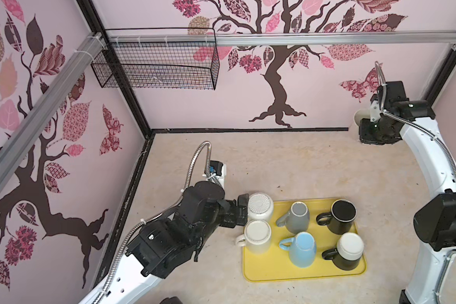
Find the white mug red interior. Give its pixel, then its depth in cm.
(256, 233), 85.1 cm
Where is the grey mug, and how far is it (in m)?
(296, 221), 0.868 m
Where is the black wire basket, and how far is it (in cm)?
(146, 55), 96.0 cm
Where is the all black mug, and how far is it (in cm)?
(340, 219), 86.1 cm
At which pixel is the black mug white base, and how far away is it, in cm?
(347, 255), 79.7 cm
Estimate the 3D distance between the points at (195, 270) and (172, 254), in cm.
46.5
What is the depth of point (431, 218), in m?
0.534
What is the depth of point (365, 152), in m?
1.163
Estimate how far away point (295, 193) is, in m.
1.035
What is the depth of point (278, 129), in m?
1.246
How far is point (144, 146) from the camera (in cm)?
124.6
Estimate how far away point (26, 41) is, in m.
0.650
